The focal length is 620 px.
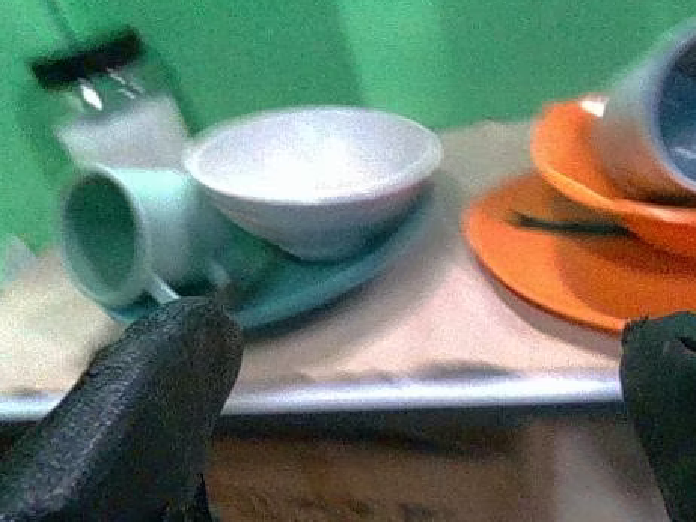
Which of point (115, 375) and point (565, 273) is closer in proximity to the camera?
point (115, 375)

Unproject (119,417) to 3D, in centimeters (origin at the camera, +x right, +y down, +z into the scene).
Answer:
(-2.4, 1.7, 6.6)

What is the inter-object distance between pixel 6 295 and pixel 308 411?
324mm

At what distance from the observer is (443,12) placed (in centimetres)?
50.5

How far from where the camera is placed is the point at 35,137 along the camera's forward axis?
1.812ft

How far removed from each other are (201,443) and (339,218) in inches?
10.15

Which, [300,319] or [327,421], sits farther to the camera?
[300,319]

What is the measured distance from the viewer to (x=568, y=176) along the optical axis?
12.40 inches

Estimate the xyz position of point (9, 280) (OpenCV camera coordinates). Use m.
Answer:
(-0.279, 0.017, 0.518)

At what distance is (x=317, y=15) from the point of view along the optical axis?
0.531 meters

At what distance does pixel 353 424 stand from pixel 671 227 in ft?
0.567

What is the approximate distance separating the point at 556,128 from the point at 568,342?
0.430ft

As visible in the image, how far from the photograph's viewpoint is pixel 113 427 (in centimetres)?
6.4

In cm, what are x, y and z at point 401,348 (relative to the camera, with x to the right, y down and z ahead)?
(2.7, 4.5, 31.0)

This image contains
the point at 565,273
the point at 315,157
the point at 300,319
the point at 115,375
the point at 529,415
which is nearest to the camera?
the point at 115,375

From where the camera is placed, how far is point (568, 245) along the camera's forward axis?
1.092 ft

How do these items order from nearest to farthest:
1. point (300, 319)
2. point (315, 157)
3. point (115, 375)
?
point (115, 375) → point (300, 319) → point (315, 157)

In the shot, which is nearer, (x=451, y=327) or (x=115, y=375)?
(x=115, y=375)

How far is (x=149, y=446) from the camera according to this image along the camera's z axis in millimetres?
69

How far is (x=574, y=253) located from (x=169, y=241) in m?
0.226

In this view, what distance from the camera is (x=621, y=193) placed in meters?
0.324

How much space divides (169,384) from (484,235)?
29.6 centimetres

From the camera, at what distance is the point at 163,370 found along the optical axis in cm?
7.5
